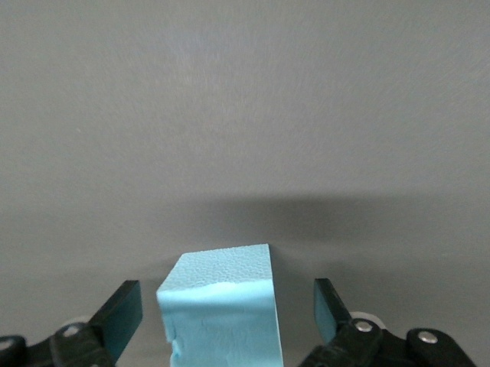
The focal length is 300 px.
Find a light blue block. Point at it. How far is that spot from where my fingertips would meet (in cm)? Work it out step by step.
Where the fingertips would meet: at (228, 298), depth ≈ 16.4 cm
Light blue block: at (217, 301), depth ≈ 13.9 cm
Ahead = object depth − fingertip depth = 13.9 − 16.4 = -2.5 cm
Right of the fingertips ≈ -0.4 cm
Down from the fingertips ≈ -0.8 cm
Straight-line distance = √(ahead² + right² + down²) = √((-2.5)² + (-0.4)² + (-0.8)²) = 2.7 cm
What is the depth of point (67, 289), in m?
0.201
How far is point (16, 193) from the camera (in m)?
0.195
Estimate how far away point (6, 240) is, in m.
0.198
